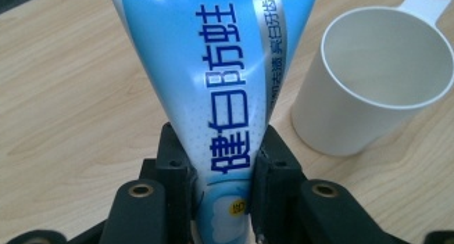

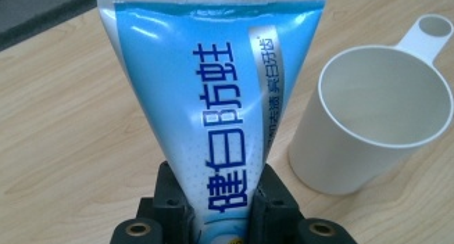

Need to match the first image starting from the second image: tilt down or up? down
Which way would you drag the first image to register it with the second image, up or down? down
